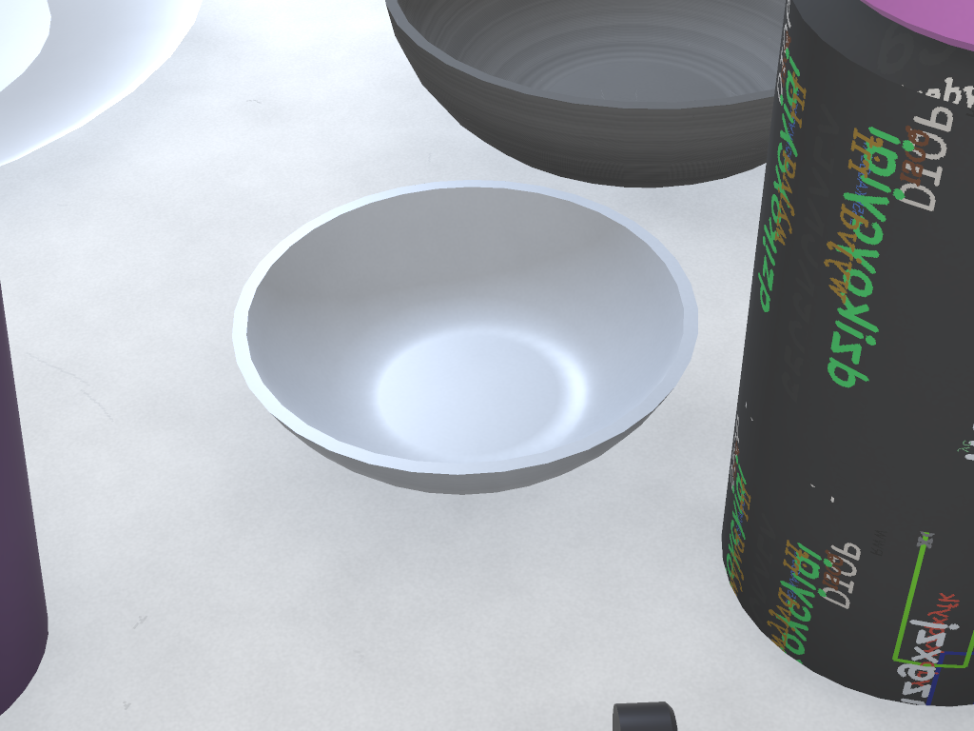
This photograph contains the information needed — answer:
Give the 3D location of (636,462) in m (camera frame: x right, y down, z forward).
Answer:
(0.032, 0.021, 0.316)

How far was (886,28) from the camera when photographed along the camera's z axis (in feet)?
0.634

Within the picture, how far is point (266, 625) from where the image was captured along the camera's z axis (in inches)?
11.19

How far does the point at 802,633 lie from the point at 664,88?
8.13 inches

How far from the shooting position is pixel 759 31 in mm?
432

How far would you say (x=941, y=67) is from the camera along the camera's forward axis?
0.188 m

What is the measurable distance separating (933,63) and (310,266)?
177mm

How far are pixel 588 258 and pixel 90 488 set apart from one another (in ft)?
0.401

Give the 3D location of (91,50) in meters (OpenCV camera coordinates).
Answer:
(-0.117, -0.093, 0.435)

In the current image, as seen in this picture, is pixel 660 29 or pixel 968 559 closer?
pixel 968 559

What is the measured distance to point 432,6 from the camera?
16.38 inches

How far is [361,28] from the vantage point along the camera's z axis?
0.464 m

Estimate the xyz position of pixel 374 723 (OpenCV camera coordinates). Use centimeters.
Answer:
(-2.0, 6.5, 26.7)

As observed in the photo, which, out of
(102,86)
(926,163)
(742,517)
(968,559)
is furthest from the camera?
(102,86)

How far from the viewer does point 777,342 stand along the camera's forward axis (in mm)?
236

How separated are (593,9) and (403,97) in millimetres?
65

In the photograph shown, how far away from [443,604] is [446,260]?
9.5 cm

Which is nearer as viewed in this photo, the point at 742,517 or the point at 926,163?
the point at 926,163

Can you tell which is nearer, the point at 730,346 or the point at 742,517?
the point at 742,517

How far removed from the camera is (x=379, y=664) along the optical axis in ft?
0.908

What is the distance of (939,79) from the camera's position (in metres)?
0.188

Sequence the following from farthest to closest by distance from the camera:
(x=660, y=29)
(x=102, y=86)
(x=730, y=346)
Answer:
(x=660, y=29)
(x=102, y=86)
(x=730, y=346)

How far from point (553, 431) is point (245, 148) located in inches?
5.75
